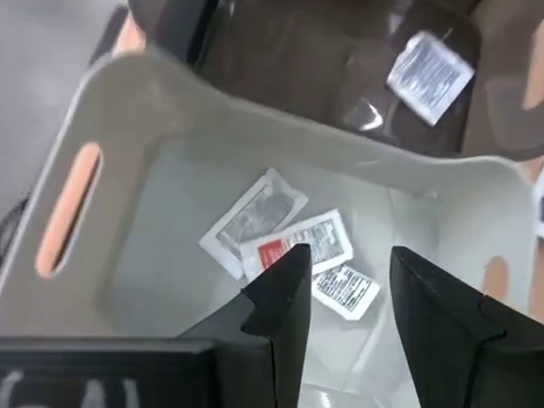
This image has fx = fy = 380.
the barcoded white label at (431, 74) how wide
Tell me briefly.
Answer:
It measures about 1.8 inches.
